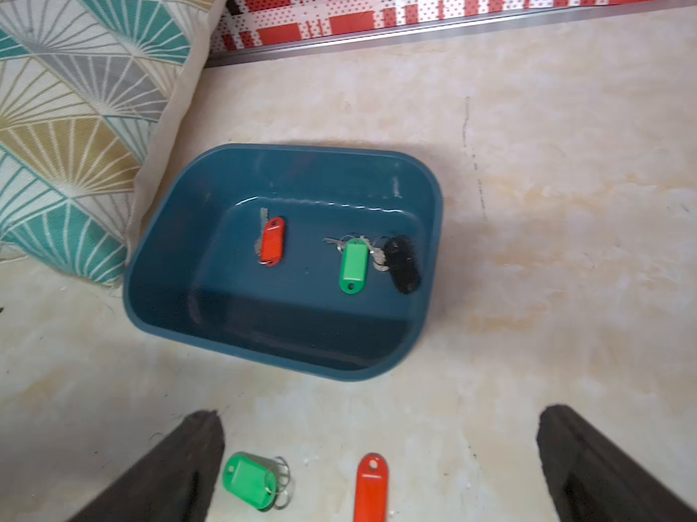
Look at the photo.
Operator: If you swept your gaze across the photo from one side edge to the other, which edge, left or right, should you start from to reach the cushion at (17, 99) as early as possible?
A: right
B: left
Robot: B
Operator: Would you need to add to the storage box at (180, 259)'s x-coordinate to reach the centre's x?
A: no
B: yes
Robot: B
